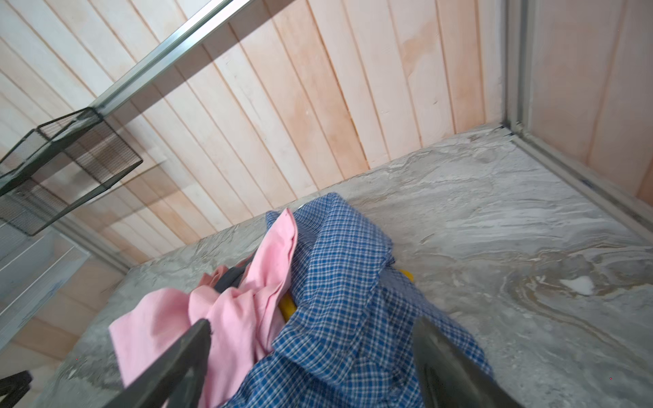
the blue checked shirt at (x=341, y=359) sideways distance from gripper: 0.9 inches right.
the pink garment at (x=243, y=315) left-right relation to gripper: Left.
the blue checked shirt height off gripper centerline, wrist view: 3.2 inches down.
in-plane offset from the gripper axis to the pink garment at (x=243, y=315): 2.2 inches left, 3.3 inches down.
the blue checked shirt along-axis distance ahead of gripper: 1.4 inches.
